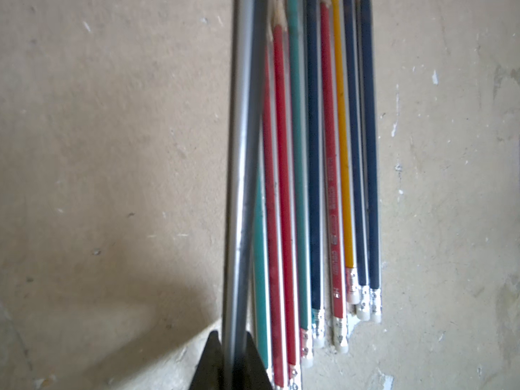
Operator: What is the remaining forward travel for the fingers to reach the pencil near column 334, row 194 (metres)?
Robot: ~0.054 m
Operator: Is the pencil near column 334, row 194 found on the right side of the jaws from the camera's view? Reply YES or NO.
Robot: YES
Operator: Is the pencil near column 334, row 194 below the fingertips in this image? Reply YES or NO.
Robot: NO
